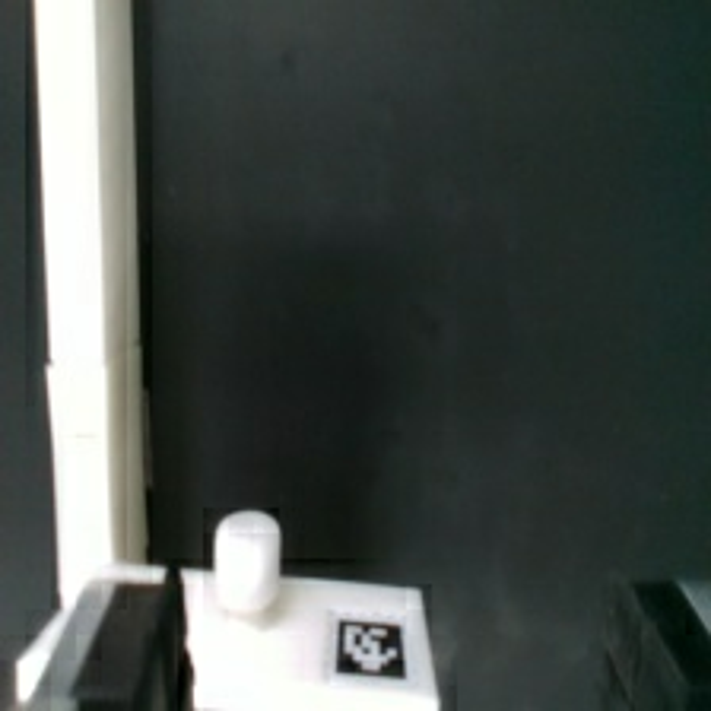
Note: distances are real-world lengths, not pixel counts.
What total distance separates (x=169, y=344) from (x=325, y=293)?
0.068 metres

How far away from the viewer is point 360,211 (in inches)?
8.21

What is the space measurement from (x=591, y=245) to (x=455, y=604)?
105mm

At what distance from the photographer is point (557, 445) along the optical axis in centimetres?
21.8

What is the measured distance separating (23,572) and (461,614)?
195mm

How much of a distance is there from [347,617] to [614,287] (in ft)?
0.450

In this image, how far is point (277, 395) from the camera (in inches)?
8.51

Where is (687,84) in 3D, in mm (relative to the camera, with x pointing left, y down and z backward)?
(-132, -61, -203)

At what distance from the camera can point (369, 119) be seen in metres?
0.205

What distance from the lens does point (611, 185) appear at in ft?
0.680

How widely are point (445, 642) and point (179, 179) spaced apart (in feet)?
0.531

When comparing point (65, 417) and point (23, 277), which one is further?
point (23, 277)

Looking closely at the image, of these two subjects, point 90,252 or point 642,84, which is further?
point 642,84

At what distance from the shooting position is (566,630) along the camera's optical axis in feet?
0.739

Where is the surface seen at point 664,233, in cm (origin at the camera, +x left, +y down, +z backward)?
(-12.6, -2.7, -20.9)

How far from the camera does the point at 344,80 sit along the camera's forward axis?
204mm

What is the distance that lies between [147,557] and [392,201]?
13.7 centimetres

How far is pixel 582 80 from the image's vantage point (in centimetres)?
20.4

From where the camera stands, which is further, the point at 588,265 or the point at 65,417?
the point at 588,265

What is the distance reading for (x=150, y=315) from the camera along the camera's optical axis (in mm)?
213

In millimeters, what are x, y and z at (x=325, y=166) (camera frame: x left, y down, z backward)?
(15, -43, -207)
